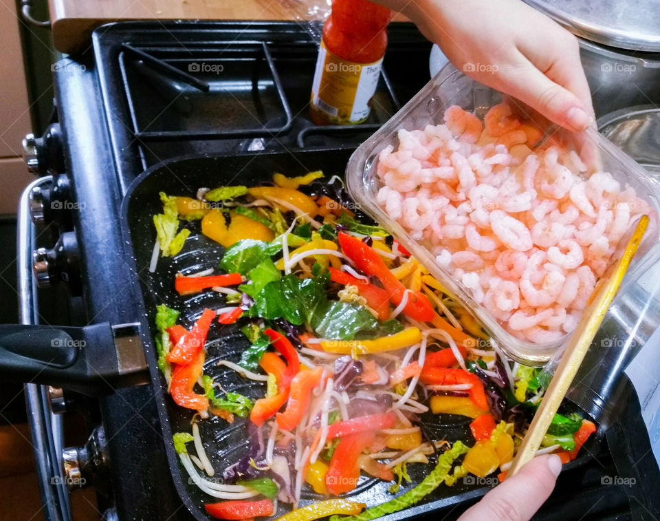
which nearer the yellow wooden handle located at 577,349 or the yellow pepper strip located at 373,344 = yellow wooden handle
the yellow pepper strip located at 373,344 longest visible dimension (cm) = 6
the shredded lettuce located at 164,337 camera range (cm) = 56
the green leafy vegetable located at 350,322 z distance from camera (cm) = 59
